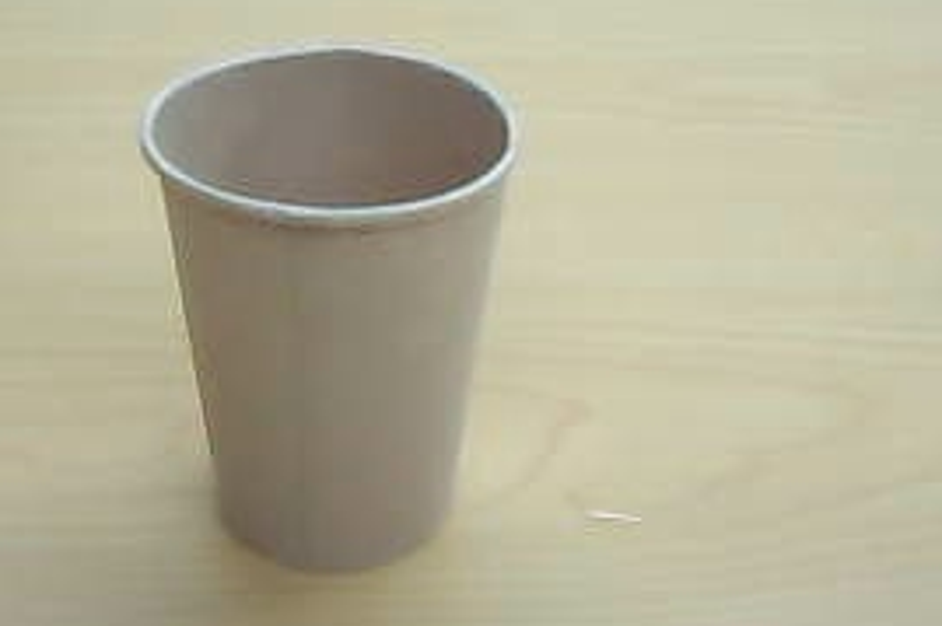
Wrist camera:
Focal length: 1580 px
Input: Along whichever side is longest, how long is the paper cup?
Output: 11.0 cm.
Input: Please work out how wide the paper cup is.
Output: 6.1 cm.
